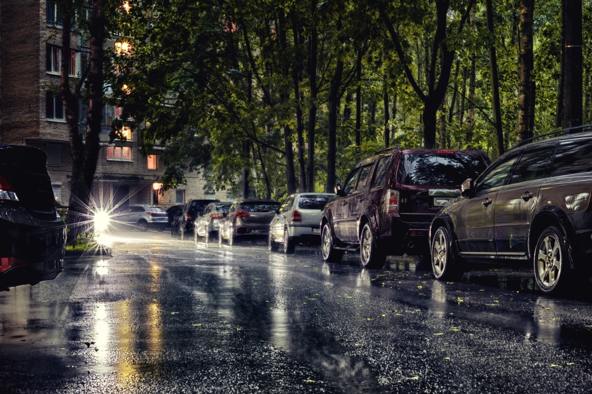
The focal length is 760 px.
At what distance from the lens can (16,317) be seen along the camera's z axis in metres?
7.71

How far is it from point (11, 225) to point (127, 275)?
5963 millimetres

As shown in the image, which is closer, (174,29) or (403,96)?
(403,96)

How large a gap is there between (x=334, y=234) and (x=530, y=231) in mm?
7450

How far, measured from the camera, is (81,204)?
820 inches

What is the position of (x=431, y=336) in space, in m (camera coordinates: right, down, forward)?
(1.17, 1.21, 6.57)

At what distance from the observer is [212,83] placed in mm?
32750

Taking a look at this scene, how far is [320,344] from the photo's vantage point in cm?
617

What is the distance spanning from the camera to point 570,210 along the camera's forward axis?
854cm

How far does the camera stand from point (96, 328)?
707 cm

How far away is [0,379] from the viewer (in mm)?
4898

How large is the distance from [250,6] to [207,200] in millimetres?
11404

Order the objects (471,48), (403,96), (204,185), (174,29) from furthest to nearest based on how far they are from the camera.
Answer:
(204,185)
(174,29)
(403,96)
(471,48)

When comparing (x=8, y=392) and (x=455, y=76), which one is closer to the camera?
(x=8, y=392)

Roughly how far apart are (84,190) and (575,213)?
50.3 feet

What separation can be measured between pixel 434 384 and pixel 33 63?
55.5 meters

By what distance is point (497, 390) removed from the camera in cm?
463

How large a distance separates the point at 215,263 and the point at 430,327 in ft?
31.4

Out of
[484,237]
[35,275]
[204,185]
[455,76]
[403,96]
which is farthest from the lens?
[204,185]

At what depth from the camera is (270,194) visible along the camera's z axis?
36562 millimetres

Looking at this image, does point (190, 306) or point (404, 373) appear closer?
point (404, 373)

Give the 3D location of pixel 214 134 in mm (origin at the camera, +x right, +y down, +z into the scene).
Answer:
(-3559, -2742, 33219)

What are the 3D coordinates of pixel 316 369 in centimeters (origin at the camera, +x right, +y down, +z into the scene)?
(14, 118, 522)
